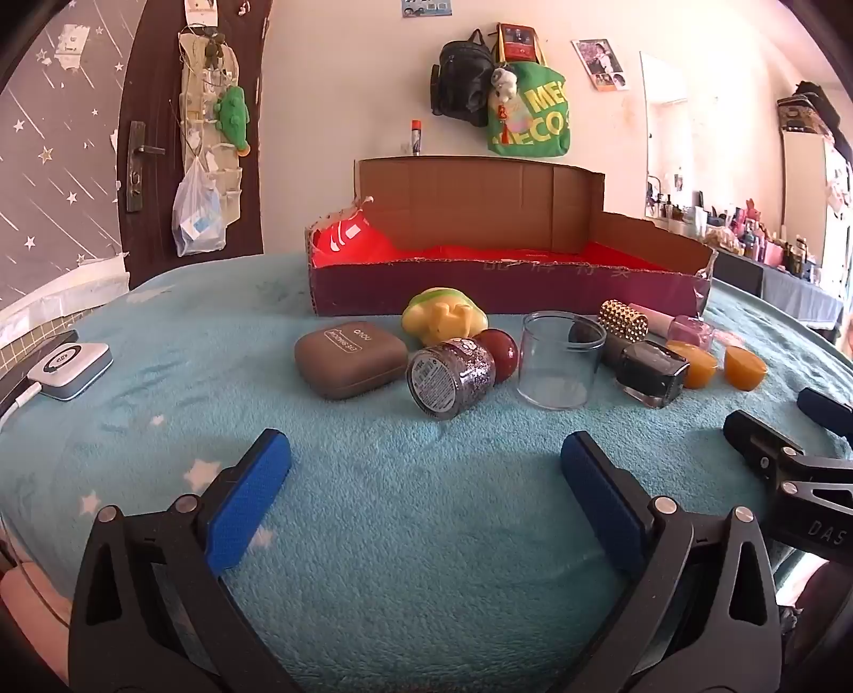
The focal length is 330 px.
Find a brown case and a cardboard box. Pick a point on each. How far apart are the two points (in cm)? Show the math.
Brown case: at (347, 359), depth: about 14.1 cm
Cardboard box: at (520, 234), depth: about 45.8 cm
Difference in the image plane: about 24.2 cm
Depth difference = 45.8 - 14.1 = 31.7 cm
Straight-line distance = sqrt(difference in the image plane^2 + depth difference^2) = sqrt(24.2^2 + 31.7^2) = 39.9 cm
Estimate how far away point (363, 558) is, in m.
0.07
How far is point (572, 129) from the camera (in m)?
1.07
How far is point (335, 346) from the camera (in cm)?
15.1
